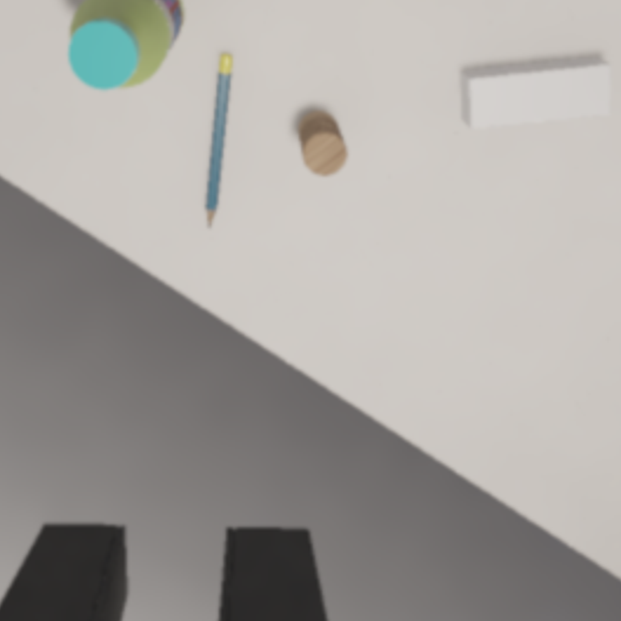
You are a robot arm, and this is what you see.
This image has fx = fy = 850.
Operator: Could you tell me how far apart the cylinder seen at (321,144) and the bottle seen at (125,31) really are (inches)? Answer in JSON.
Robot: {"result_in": 6}
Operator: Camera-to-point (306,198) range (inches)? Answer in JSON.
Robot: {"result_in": 22}
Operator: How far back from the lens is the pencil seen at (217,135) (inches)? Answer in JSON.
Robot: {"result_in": 21}
